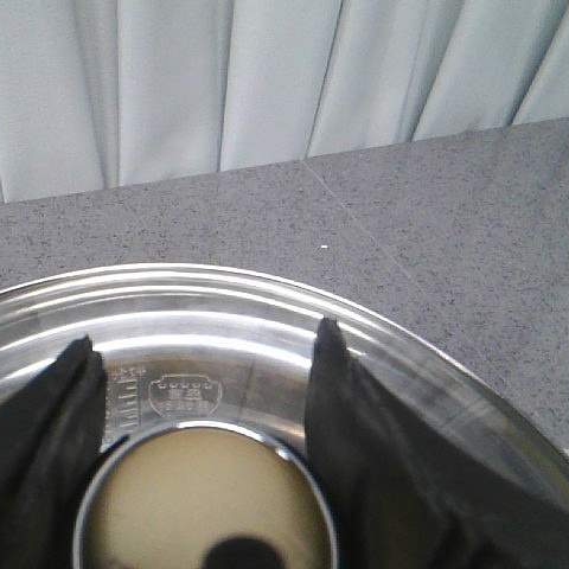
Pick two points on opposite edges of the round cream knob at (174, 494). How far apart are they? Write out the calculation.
Physical size ≈ 3.9 cm
Edges: (84, 494), (323, 494)
Size in pixels = 323 − 84 = 239 px
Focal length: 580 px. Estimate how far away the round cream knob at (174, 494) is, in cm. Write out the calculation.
Depth = focal length × physical size ÷ size in pixels = 580 × 3.9 ÷ 239 = 9.5 cm
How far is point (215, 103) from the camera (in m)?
0.50
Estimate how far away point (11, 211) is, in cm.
46.1
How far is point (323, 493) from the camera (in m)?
0.10
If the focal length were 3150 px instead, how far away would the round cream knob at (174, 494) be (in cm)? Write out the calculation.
Depth = focal length × physical size ÷ size in pixels = 3150 × 3.9 ÷ 239 = 51.4 cm
